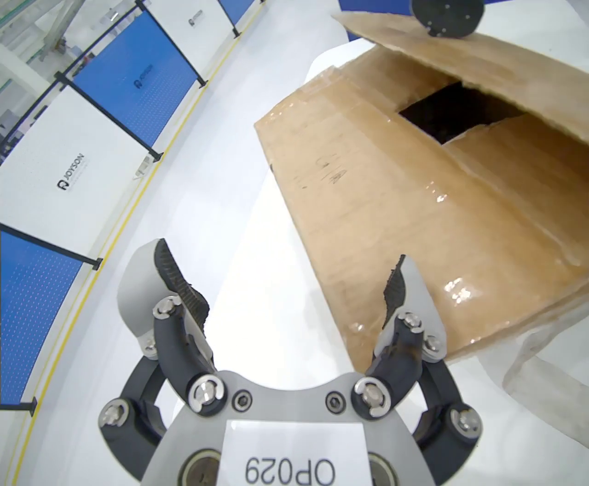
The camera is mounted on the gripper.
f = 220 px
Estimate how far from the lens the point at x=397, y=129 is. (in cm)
Approximately 16.2 centimetres
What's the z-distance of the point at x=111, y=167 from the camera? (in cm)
Approximately 228.3 centimetres
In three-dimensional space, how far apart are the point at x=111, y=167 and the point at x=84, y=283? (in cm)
Approximately 124.3 centimetres
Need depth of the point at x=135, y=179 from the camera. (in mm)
Approximately 2516 millimetres
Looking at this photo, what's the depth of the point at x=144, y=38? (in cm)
Approximately 238.9 centimetres
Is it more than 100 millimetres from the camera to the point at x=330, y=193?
Yes
